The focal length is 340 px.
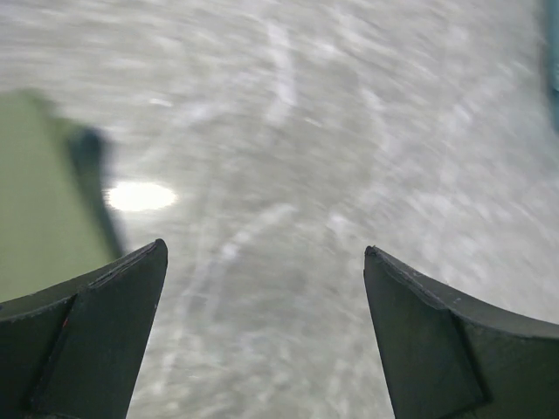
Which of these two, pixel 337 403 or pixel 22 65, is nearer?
pixel 22 65

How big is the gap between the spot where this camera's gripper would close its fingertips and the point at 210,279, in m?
0.244

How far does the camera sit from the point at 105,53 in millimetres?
357

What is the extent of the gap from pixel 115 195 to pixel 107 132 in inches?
2.61

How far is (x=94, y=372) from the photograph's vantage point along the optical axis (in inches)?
3.63

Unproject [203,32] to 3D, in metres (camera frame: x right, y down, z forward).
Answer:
(-0.086, -0.204, 0.387)

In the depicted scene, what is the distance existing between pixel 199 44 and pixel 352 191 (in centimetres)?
25.0

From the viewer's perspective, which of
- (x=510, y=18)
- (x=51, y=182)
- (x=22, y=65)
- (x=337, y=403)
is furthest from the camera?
(x=510, y=18)

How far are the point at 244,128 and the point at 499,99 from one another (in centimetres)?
39.4

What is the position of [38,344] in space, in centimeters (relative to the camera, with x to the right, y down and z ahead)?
(-5.0, 2.8, 7.1)

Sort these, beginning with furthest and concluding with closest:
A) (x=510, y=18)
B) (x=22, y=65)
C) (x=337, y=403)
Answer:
(x=510, y=18) > (x=337, y=403) > (x=22, y=65)

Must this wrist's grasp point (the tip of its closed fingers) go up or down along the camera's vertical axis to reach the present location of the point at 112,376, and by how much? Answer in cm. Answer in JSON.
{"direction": "down", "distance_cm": 3.2}

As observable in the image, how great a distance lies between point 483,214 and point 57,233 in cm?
52.7

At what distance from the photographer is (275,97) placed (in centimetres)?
40.8

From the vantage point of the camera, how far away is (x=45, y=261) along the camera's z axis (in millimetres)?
300

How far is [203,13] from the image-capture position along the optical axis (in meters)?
0.388

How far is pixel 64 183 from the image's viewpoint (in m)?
0.311

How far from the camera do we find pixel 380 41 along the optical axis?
453mm

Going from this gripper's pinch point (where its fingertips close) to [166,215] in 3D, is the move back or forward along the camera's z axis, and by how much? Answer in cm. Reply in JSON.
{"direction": "forward", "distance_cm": 21.8}

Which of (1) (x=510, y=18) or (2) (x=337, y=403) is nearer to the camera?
(2) (x=337, y=403)

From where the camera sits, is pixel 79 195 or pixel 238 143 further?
pixel 238 143

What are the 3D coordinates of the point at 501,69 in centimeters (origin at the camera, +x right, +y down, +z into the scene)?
(33.8, -21.6, 51.2)

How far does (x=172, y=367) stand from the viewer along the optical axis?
36.1cm

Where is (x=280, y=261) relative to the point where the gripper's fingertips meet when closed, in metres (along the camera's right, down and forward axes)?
(0.009, 0.040, 0.251)

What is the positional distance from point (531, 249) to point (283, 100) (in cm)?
43.3

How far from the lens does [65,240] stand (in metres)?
0.307

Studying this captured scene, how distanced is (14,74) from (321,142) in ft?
1.081
